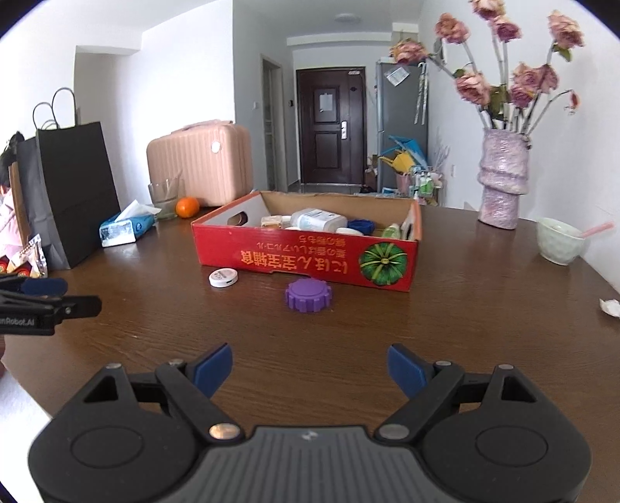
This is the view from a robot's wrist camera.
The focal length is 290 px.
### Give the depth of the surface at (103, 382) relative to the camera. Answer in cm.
Close to 6.8 centimeters.

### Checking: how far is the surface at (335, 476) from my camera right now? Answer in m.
Approximately 0.043 meters.

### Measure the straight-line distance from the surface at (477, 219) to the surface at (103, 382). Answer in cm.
I'd say 77.5 centimeters.

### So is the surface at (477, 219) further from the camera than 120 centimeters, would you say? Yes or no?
No

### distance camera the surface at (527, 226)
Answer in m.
Around 0.609 meters.

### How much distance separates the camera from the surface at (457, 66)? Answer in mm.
It's 1315 millimeters away.

